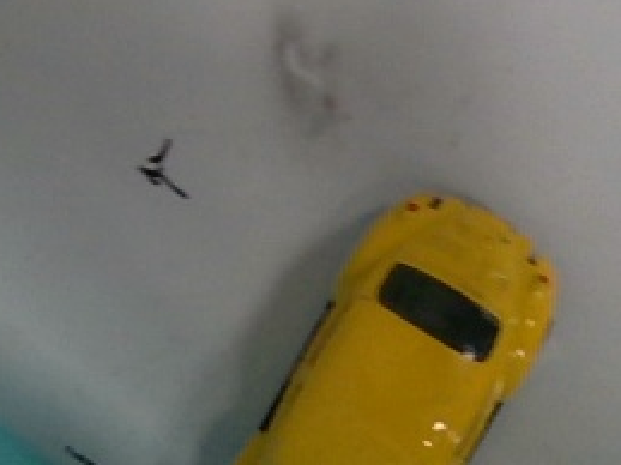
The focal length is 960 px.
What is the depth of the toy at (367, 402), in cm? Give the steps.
Actual size ≈ 4.0 cm
Edges: (299, 363), (469, 462)
Size in the image = √((469 − 299)² + (462 − 363)²) = 197 px
Depth = focal length × actual size ÷ size in the image = 960 × 4.0 ÷ 197 = 19.5 cm
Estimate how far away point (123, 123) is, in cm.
25.3
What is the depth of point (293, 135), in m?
0.24
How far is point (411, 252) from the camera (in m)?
0.21
